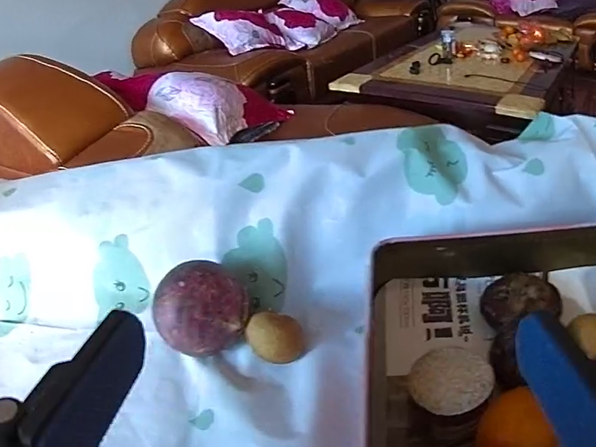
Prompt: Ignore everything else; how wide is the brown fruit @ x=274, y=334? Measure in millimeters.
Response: Around 29 millimeters across.

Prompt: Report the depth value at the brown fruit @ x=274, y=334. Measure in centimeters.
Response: Around 20.8 centimeters.

